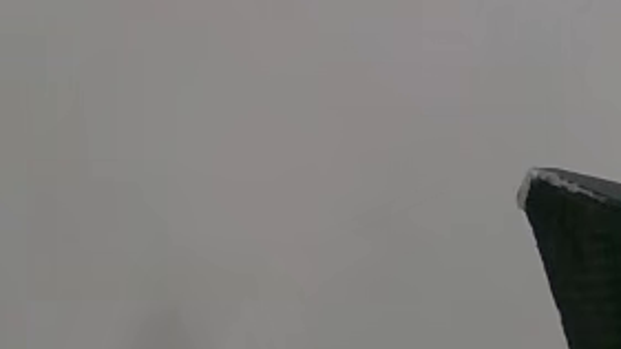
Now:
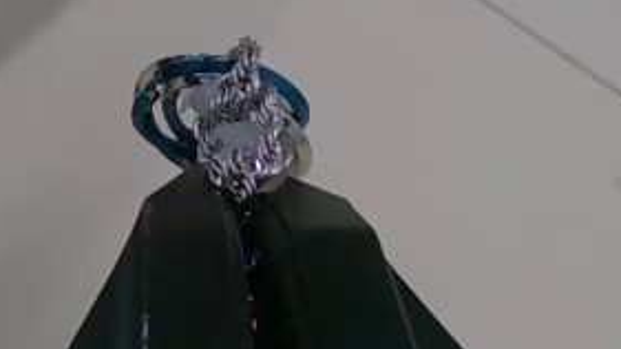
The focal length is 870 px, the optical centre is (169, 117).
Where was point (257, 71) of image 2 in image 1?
out of view
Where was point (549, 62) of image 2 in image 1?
out of view
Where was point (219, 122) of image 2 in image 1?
out of view
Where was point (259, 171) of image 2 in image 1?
out of view
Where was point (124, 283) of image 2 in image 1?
on the gripper
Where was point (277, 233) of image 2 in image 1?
on the gripper
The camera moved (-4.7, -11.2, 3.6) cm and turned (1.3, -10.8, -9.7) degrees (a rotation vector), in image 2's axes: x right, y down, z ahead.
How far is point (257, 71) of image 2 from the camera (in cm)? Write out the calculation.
Match in image 1: out of view, so can't triangulate
Depth ≈ 9.9 cm
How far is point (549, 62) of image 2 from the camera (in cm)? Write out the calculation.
Match in image 1: out of view, so can't triangulate
Depth ≈ 25.3 cm
